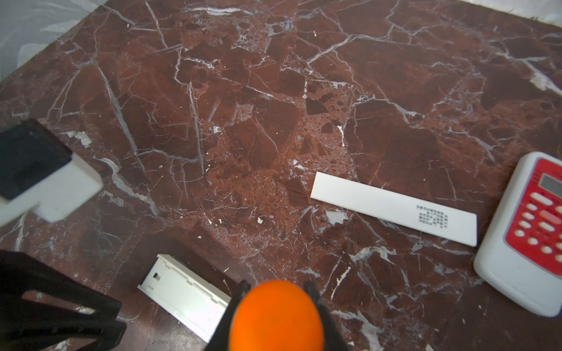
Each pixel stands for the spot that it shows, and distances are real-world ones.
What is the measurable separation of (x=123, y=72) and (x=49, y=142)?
0.275 metres

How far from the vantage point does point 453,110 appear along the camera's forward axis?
23.1 centimetres

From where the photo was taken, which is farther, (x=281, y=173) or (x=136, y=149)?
(x=136, y=149)

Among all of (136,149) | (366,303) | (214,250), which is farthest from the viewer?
(136,149)

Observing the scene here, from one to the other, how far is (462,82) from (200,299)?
0.367 meters

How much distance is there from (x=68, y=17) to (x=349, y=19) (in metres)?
0.553

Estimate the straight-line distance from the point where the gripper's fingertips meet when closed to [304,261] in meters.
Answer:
0.103

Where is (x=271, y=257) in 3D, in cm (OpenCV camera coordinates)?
(-0.2, 7.4, 19.3)

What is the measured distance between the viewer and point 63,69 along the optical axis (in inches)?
12.65

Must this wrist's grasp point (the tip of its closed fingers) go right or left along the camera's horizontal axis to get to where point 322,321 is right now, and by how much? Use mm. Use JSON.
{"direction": "right", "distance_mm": 17}

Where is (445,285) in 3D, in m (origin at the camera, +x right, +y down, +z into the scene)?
(0.151, 0.089, 0.173)

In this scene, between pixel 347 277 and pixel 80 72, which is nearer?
pixel 347 277

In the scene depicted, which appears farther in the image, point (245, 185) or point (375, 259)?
point (245, 185)

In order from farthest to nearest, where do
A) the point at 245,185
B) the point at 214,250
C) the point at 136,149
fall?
1. the point at 136,149
2. the point at 245,185
3. the point at 214,250

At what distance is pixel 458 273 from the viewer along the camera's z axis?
0.175 meters

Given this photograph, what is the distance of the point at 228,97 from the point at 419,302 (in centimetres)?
29.2

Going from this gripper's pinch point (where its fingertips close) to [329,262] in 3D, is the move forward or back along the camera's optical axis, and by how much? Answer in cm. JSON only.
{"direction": "forward", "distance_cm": 9.3}

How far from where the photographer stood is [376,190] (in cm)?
20.2

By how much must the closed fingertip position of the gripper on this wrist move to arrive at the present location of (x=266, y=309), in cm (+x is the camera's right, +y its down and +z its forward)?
(-0.1, -1.0, -3.0)

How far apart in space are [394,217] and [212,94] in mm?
261

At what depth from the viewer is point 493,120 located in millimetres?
223

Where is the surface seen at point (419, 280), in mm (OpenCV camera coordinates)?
(130, 87, 176)

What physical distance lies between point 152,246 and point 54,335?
0.097 meters

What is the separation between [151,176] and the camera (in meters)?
0.237

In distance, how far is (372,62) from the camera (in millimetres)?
268

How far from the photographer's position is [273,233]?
201 millimetres

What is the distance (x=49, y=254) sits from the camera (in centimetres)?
21.4
